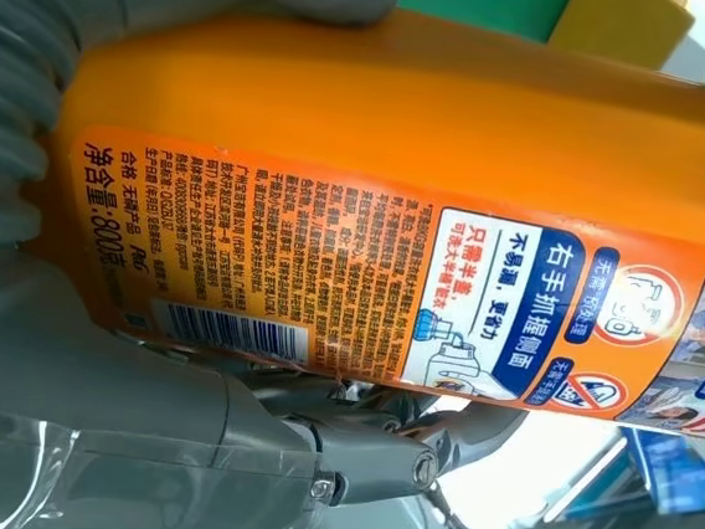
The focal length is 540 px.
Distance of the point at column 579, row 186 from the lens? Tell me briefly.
8.7 centimeters from the camera.
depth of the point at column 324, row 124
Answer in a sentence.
That's 8.9 centimeters.
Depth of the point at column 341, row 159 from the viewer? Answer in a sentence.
I'd estimate 8.9 centimeters.
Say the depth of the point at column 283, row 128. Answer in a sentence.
The point at column 283, row 128 sits about 9.0 centimeters away.
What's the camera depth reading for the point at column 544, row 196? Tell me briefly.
About 8.7 centimeters from the camera.
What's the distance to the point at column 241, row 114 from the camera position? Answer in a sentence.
It's about 9.0 centimeters away.
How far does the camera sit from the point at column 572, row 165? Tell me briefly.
About 8.7 centimeters from the camera.
